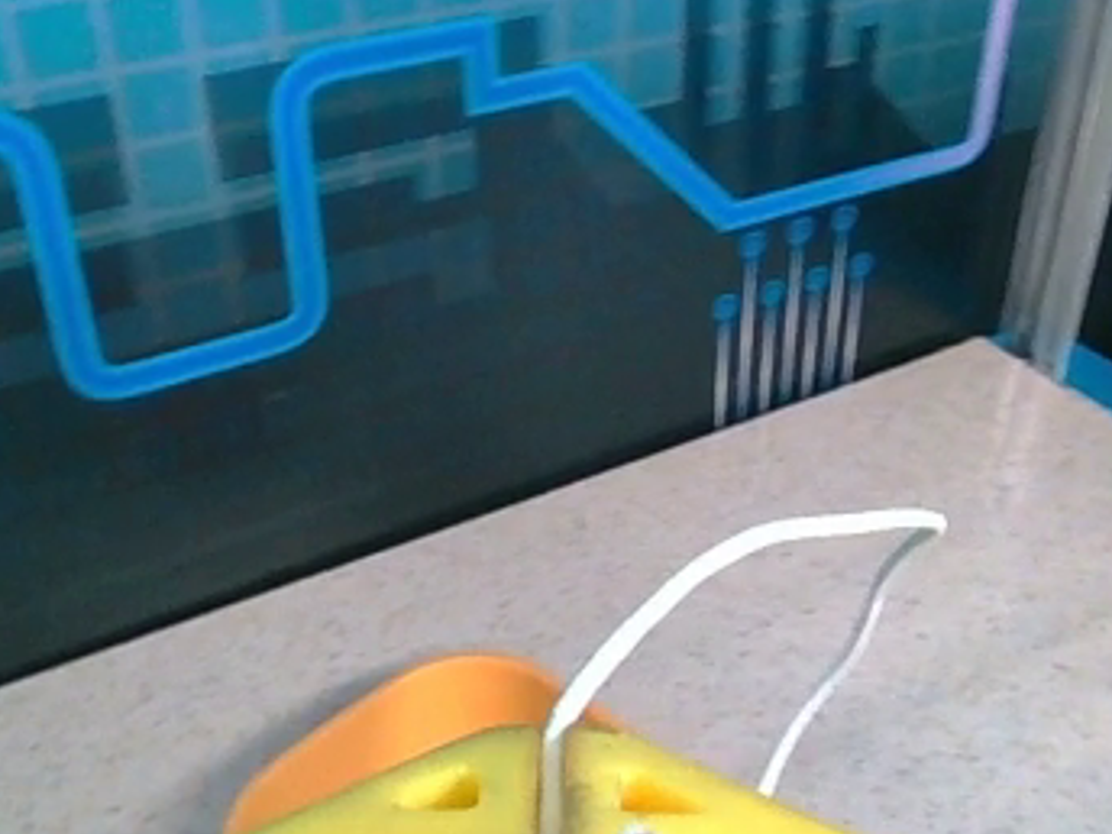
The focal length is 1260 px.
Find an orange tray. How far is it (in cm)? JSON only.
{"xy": [438, 703], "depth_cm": 56.1}
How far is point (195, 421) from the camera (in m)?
0.636
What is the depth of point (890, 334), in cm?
88.1
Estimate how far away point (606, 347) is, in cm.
75.4
